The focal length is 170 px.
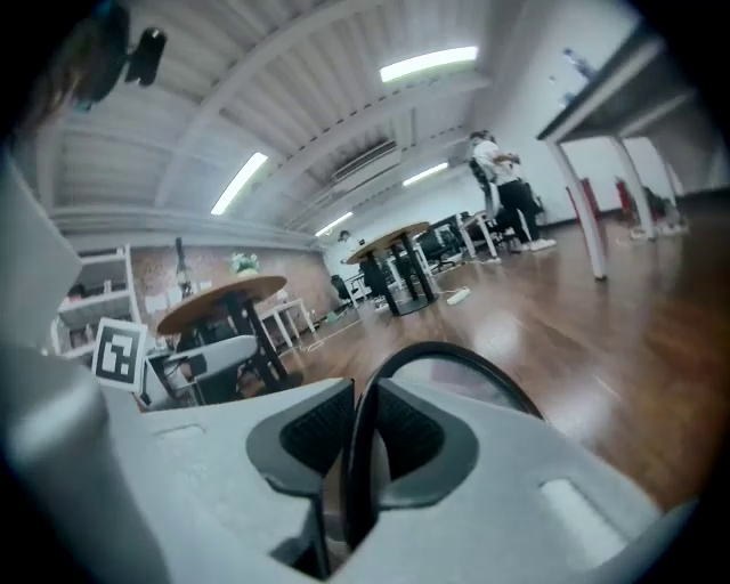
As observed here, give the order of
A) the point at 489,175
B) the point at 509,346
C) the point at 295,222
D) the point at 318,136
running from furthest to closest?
the point at 295,222 > the point at 318,136 > the point at 489,175 > the point at 509,346

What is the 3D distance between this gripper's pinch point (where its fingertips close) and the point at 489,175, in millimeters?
2510

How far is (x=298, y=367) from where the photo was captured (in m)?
1.452

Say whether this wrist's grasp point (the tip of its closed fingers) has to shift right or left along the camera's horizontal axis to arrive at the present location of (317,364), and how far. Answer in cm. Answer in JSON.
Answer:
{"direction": "left", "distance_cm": 41.1}

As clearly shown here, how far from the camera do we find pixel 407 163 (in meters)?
3.565

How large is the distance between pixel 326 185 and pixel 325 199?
1.248 feet

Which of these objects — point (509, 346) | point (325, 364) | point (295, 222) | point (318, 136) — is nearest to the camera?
point (509, 346)

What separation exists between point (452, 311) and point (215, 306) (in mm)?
1586

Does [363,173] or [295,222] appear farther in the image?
[295,222]

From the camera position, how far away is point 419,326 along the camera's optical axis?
1.196 metres

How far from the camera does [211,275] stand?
7.695ft

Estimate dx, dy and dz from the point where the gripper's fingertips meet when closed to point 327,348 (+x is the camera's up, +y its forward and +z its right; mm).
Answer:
(-533, 1601, -409)

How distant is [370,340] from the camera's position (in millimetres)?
1404

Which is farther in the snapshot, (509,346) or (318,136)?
(318,136)

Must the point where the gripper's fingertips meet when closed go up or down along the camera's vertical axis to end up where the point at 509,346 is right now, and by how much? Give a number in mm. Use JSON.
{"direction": "down", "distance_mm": 155}

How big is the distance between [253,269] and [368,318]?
1569 millimetres

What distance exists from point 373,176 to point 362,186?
382 mm

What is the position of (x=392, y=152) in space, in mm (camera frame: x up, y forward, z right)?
(2811, 2869, 501)

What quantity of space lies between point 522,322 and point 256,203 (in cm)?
394.9

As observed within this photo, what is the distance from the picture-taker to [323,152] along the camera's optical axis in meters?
2.275

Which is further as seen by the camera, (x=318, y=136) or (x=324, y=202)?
(x=324, y=202)

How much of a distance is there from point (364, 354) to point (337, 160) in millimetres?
3640

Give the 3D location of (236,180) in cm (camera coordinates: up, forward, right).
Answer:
(143.3, 165.4, -168.8)

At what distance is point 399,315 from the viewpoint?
5.675ft

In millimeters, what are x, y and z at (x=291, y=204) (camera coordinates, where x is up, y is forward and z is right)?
(2077, 3622, -1818)

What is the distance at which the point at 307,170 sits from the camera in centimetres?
287.2

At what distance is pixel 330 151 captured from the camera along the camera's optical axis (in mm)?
2304
